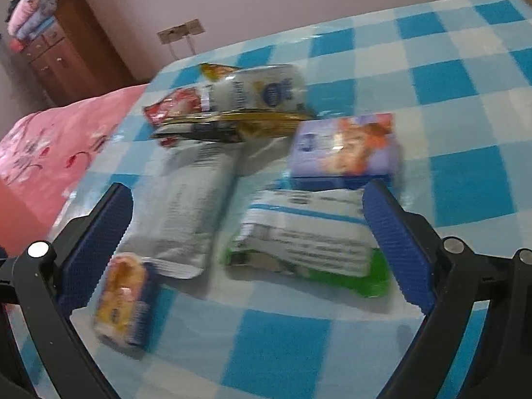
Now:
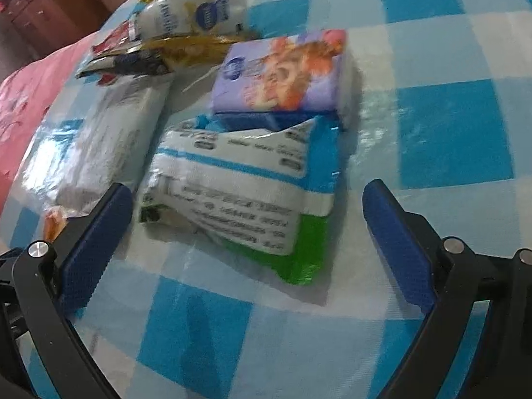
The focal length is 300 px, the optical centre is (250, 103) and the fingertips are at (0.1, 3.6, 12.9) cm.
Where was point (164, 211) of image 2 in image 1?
[253, 255]
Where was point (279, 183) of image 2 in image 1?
[360, 226]
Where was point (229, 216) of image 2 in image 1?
[322, 251]
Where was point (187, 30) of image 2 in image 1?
[255, 106]
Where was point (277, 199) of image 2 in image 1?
[359, 237]
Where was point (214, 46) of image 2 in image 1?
[283, 122]
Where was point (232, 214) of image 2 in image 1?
[325, 250]
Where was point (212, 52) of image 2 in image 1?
[281, 127]
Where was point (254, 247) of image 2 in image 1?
[340, 272]
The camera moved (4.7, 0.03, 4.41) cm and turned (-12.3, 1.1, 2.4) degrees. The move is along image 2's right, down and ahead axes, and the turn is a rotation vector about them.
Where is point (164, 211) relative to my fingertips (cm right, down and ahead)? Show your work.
Match in image 1: (253, 255)
Lens distortion: too large to triangulate
Depth ~ 14.4 cm
Right of the camera ~ -4.5 cm
Down from the camera ~ 5.6 cm
From the fingertips = (right, down, depth) - fingertips = (-4.5, 5.6, 14.4) - (0.1, 3.6, 12.9) = (-4.6, 2.0, 1.5) cm
Is that point where the fingertips would close? no
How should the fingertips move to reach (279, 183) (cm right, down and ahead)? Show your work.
Match in image 1: (360, 226)
Lens distortion: too large to triangulate
Depth ~ 11.5 cm
Right of the camera = (x - centre x) * depth / focal length = (279 - 250) * 11.5 / 300 = 1.1 cm
Down from the camera = (y - centre y) * depth / focal length = (183 - 103) * 11.5 / 300 = 3.1 cm
From the fingertips = (right, down, depth) - fingertips = (1.1, 3.1, 11.5) - (0.1, 3.6, 12.9) = (1.0, -0.5, -1.4) cm
Is that point where the fingertips would close? yes
